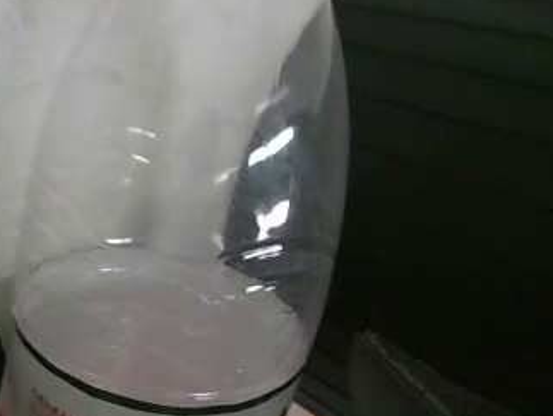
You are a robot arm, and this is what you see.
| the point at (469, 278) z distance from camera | 18.1 cm |
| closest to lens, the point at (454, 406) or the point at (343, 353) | the point at (454, 406) |
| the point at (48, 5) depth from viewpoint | 12.6 cm |
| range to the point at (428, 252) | 18.6 cm |
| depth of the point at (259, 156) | 12.7 cm |
